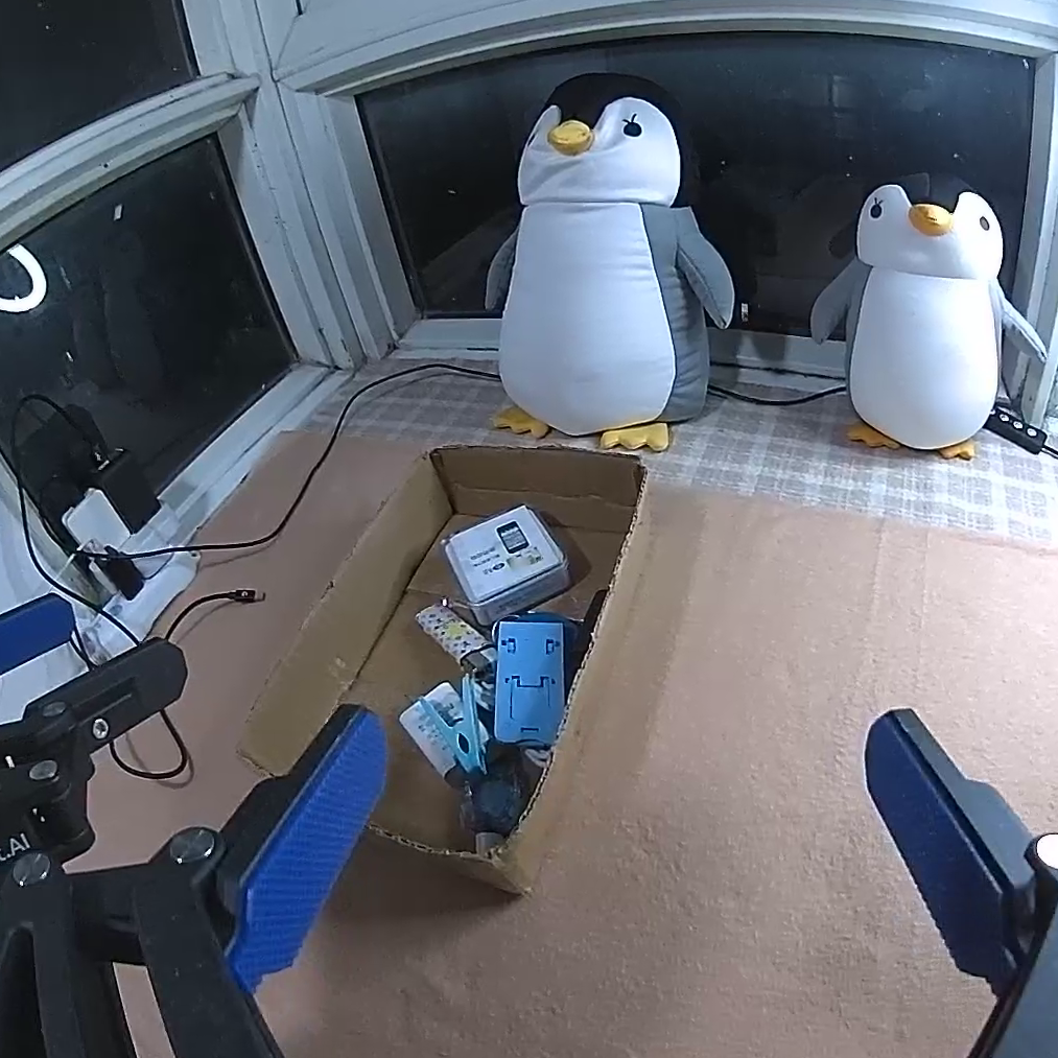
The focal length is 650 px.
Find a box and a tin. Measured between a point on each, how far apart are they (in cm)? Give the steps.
Box: at (338, 635), depth ≈ 37.2 cm
Tin: at (508, 555), depth ≈ 40.9 cm
Gap in the image plane ≈ 11.5 cm
Depth gap = 40.9 − 37.2 = 3.7 cm
Straight-line distance = √(gap in the image plane² + depth gap²) = √(11.5² + 3.7²) = 12.1 cm
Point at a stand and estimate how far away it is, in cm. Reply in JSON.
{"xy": [527, 678], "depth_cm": 34.3}
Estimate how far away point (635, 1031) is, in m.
0.230
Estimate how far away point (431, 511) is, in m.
0.462
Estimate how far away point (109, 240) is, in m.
0.415
